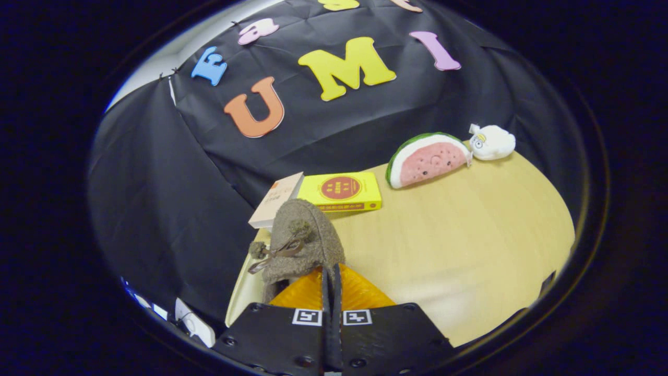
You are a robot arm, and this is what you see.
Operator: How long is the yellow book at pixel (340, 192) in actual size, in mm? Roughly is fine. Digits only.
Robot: 268
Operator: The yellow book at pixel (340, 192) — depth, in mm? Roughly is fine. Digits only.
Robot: 542
